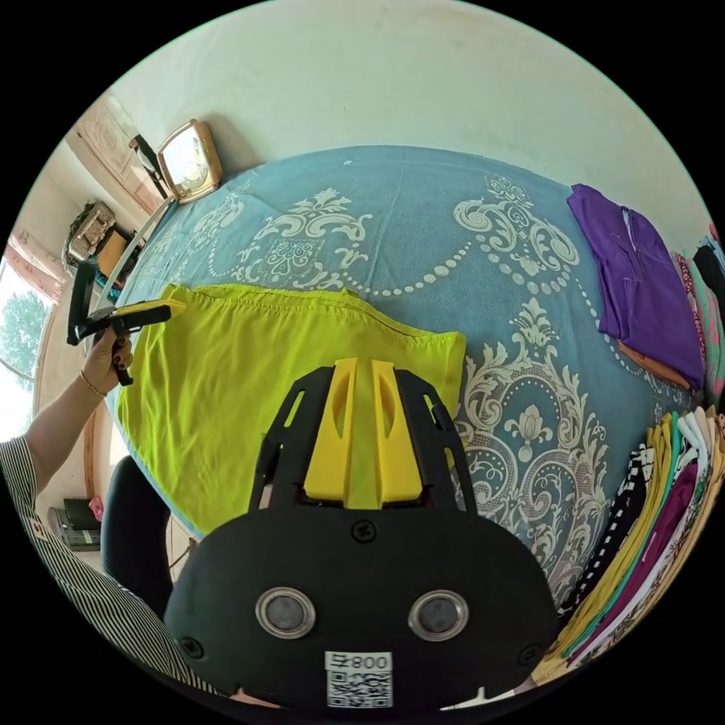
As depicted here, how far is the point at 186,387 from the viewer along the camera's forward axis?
13.05 inches

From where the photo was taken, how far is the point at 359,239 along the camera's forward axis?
0.38m

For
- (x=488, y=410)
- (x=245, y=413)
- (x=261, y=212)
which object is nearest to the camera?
(x=488, y=410)

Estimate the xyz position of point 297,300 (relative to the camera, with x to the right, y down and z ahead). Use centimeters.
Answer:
(-11.3, -11.1, 33.0)

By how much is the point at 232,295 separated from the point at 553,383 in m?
0.60

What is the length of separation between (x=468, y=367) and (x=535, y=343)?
12.4 centimetres

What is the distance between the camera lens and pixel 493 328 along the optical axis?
27.6 cm

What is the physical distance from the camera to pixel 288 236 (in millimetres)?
420

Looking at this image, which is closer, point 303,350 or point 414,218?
point 303,350

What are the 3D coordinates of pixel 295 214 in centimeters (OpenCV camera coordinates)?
(-17.8, -39.0, 44.0)

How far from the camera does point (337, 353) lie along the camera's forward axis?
282 millimetres

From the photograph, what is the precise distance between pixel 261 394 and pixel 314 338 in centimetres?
11.9

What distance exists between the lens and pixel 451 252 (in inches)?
12.95

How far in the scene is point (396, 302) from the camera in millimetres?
320

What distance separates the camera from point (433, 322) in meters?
0.30

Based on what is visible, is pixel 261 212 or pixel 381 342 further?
pixel 261 212

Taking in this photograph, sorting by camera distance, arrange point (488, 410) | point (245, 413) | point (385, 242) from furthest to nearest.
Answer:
point (385, 242) → point (245, 413) → point (488, 410)

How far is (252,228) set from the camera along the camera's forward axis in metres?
0.47

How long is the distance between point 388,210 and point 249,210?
1.528ft

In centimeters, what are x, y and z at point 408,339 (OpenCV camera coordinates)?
(6.0, -3.8, 28.4)

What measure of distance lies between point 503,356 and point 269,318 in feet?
1.23

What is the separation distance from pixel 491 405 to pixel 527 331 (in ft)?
0.44
